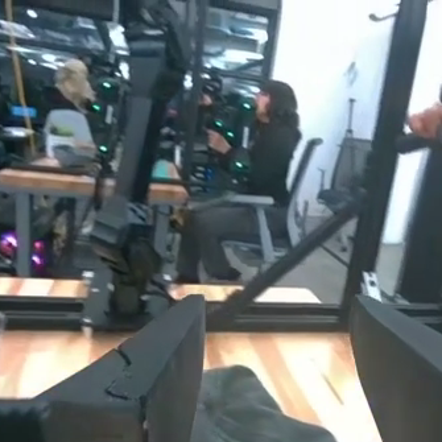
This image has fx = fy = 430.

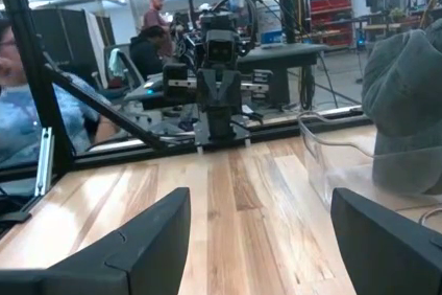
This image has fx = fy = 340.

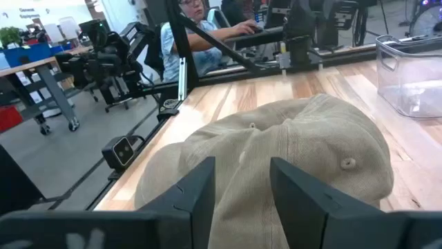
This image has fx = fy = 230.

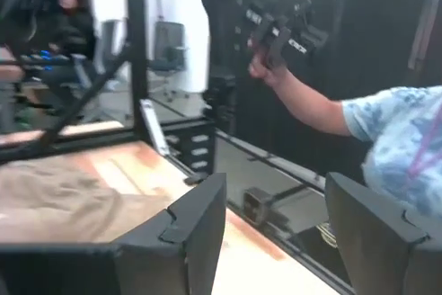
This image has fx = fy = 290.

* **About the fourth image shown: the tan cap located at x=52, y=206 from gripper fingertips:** 32 centimeters
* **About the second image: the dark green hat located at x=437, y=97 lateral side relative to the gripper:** right
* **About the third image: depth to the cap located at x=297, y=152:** 15 centimeters
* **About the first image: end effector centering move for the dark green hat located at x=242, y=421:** 1 centimeter left; 21 centimeters down
